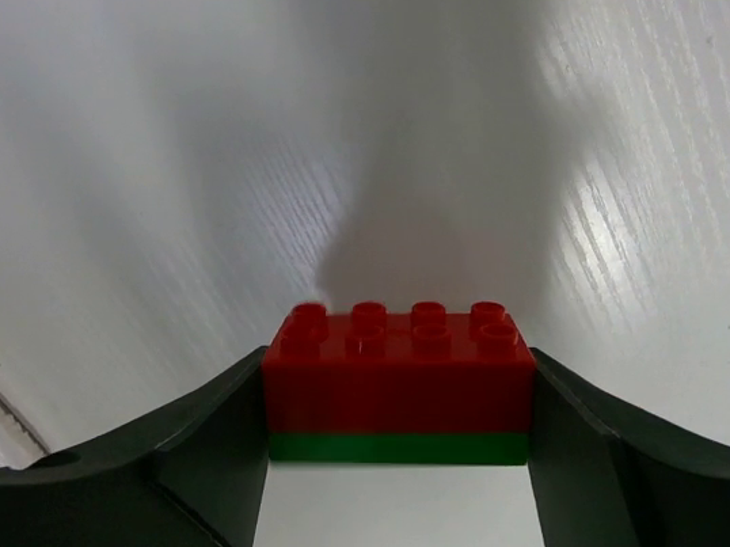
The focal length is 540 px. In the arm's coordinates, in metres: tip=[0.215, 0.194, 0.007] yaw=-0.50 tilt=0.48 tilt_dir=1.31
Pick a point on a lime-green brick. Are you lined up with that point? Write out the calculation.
Lime-green brick: pixel (297, 448)
Spot straight below the gripper: (396, 357)
Error right in the image: about -0.020 m
Error up in the image: about -0.010 m
Image right, in the arm's axes = (cos(yaw), sin(yaw)) = (cos(-0.50), sin(-0.50)) = (0.878, -0.479)
Image up, in the arm's axes = (-sin(yaw), cos(yaw)) = (0.479, 0.878)
Move = error right * image right + error up * image up = -0.020 * (0.878, -0.479) + (-0.010) * (0.479, 0.878) = (-0.022, 0.001) m
Goal = tip + move = (0.215, 0.194) + (-0.022, 0.001) = (0.193, 0.195) m
Length of the move = sqrt((-0.022)^2 + 0.001^2) = 0.022 m
Lined up (within 0.02 m)? 0.022 >= 0.02, so no
